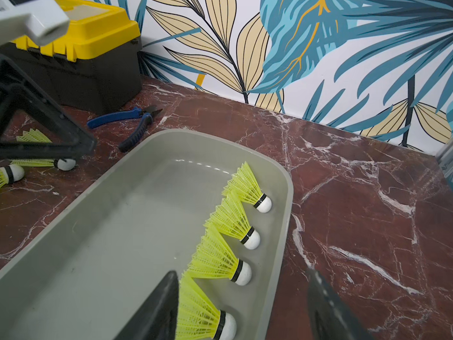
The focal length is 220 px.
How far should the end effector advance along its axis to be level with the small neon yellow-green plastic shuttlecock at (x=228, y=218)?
About 17.0 cm
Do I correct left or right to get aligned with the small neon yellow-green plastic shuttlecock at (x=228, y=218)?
Left
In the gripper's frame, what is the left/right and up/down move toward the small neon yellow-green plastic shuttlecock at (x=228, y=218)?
Left 2.0 cm, down 11.6 cm
